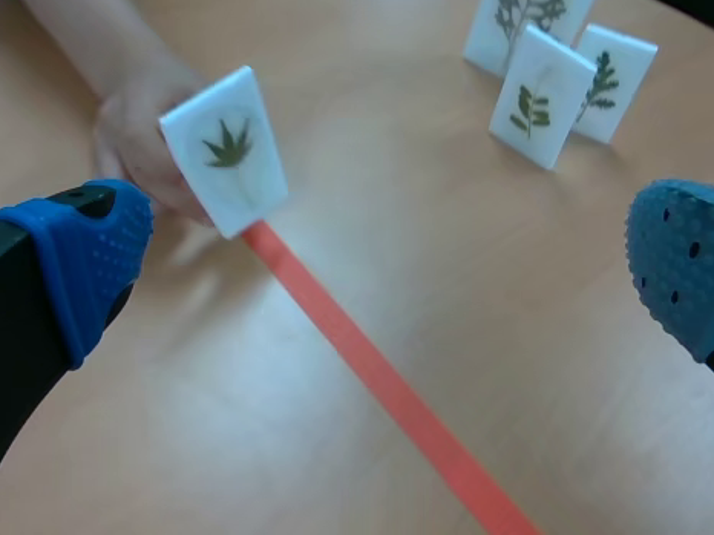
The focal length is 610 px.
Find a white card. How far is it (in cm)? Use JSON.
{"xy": [219, 137], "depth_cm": 32.6}
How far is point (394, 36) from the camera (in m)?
0.594
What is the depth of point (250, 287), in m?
0.371
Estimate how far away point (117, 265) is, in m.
0.103
